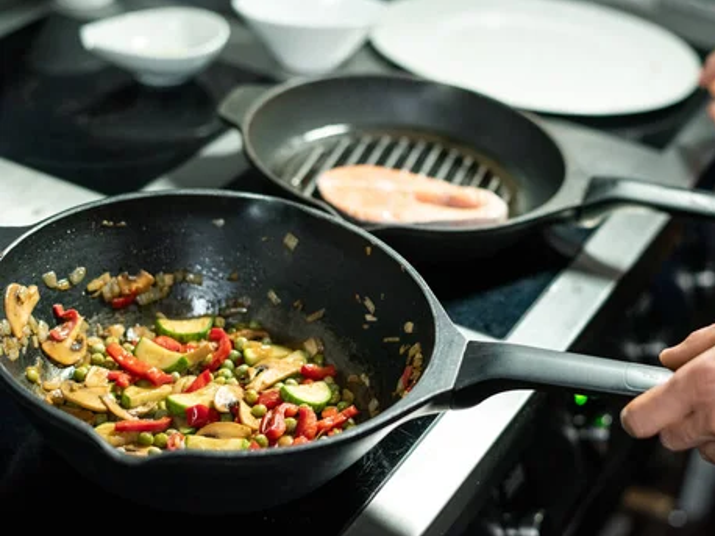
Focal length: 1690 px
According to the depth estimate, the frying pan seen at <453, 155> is 5 ft from the camera.
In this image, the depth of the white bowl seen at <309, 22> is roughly 5 ft.
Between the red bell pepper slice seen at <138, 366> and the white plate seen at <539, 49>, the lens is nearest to the red bell pepper slice.
